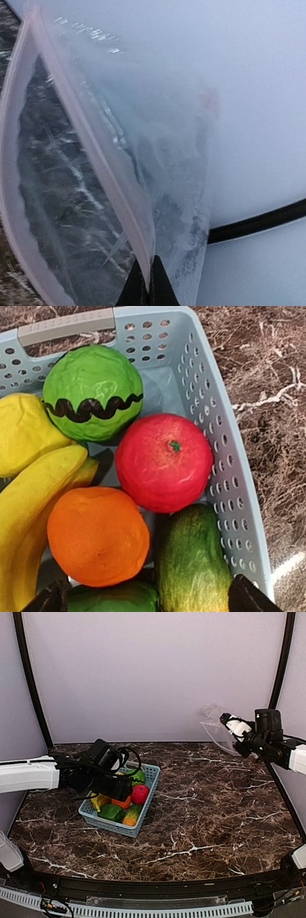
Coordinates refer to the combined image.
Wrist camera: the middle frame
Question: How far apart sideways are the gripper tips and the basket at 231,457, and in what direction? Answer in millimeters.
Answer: Probably 58 millimeters right.

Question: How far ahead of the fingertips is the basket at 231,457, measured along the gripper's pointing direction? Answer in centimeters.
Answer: That'd be 9.7 centimeters.

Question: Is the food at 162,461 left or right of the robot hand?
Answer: right

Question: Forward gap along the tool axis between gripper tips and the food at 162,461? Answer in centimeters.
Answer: 9.4 centimeters from the fingertips.

